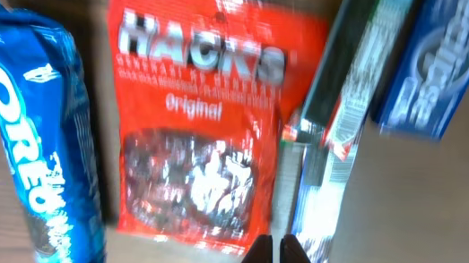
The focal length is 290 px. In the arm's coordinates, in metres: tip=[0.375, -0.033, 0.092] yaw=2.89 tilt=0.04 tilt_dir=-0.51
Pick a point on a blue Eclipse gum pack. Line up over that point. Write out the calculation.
Blue Eclipse gum pack: at (464, 8)
Spot straight below the gripper: (277, 149)
Error right in the picture ≈ 0.083 m
Error up in the picture ≈ 0.073 m
Picture right, in the arm's axes = (cos(yaw), sin(yaw)) = (cos(2.89), sin(2.89)) = (-0.969, 0.249)
Picture up, in the arm's axes = (-sin(yaw), cos(yaw)) = (-0.249, -0.969)
Move = error right * picture right + error up * picture up = 0.083 * (-0.969, 0.249) + 0.073 * (-0.249, -0.969) = (-0.099, -0.050) m
Target = tip + move = (0.375, -0.033) + (-0.099, -0.050) = (0.276, -0.083) m
Length of the move = sqrt((-0.099)^2 + (-0.050)^2) = 0.111 m
Lined up before moving (within 0.02 m)? 0.111 >= 0.02, so no
